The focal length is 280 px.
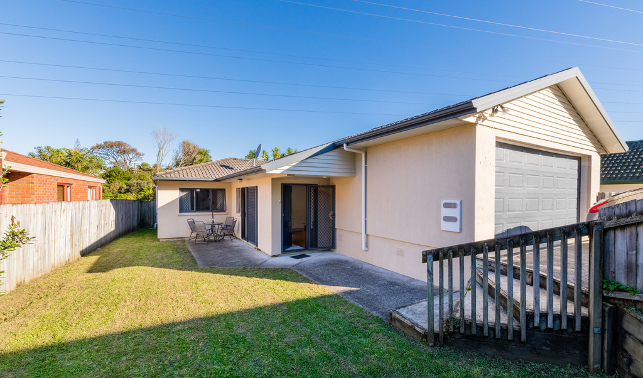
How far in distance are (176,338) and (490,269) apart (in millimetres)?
4677

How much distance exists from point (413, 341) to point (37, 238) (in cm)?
763

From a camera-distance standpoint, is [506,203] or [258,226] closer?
[506,203]

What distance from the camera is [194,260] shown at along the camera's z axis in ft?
26.0

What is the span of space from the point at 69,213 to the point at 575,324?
34.0 ft

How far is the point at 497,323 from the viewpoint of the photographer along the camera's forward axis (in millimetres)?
2895

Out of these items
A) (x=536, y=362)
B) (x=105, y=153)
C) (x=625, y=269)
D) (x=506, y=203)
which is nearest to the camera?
(x=625, y=269)

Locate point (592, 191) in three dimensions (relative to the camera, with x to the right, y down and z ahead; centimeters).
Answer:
(673, 5, 684)

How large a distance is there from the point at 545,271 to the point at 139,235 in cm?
1486

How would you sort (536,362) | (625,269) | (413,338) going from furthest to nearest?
1. (413,338)
2. (536,362)
3. (625,269)

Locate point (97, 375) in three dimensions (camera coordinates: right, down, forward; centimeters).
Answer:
(-225, 187, 276)

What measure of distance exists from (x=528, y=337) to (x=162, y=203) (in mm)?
12237

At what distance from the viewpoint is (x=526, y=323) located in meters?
2.90

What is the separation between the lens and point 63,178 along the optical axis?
1126 cm

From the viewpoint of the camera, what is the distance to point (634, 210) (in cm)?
232

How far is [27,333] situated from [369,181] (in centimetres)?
665

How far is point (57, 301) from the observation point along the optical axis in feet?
15.4

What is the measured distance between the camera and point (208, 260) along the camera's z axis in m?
7.92

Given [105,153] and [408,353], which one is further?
[105,153]

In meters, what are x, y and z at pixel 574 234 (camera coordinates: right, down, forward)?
(2.40, 0.43, 2.61)

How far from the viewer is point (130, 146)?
38.3 metres

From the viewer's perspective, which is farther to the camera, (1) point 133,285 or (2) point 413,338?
(1) point 133,285

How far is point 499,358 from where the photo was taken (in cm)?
297
